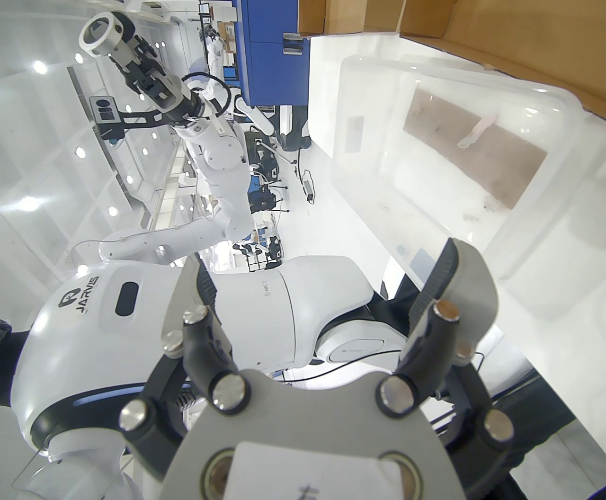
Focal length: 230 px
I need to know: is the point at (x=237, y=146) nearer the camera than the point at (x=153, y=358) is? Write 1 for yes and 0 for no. 0
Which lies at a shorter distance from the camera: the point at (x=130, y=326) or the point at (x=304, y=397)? Of the point at (x=130, y=326) and the point at (x=304, y=397), the camera is closer to the point at (x=304, y=397).
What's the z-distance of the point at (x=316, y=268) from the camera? Along the camera's viewing axis, the point at (x=316, y=268) is 53.4 cm out.
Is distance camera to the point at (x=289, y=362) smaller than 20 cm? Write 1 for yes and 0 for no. 0
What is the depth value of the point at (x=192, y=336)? The point at (x=192, y=336) lies at roughly 7.4 cm from the camera.
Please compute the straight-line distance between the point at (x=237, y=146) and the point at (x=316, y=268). The straight-line distance between the point at (x=237, y=146) and the point at (x=316, y=268) is 31.5 cm.
